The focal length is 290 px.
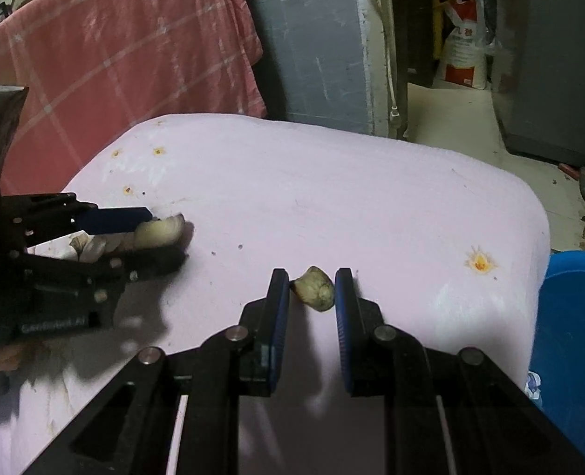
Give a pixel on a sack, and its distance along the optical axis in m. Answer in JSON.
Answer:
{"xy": [463, 51], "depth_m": 0.929}

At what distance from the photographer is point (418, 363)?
0.063 m

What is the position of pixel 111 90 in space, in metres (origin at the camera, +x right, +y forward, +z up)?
(-0.255, 0.299, 0.193)

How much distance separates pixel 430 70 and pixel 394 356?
1439mm

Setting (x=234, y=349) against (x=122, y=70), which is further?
(x=122, y=70)

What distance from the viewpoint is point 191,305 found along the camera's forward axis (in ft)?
0.482

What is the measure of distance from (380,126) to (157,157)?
0.511 meters

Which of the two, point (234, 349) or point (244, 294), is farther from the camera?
point (244, 294)

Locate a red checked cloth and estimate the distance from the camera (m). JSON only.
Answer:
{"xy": [127, 42], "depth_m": 0.278}

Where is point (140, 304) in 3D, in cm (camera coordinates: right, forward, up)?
(-9.2, 15.4, -4.3)

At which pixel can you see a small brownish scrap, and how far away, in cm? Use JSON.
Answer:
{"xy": [313, 288], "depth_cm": 12.2}

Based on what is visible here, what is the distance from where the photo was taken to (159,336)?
0.453 feet

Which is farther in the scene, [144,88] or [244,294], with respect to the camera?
[144,88]

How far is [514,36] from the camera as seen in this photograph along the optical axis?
52.5 centimetres

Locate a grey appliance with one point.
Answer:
(575, 42)

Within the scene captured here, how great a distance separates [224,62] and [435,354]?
0.526 meters

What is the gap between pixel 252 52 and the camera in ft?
1.569

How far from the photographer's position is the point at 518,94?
1.918 feet

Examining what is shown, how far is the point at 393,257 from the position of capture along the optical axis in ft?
0.428

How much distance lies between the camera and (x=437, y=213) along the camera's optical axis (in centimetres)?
13.9

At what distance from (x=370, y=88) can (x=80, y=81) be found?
531mm
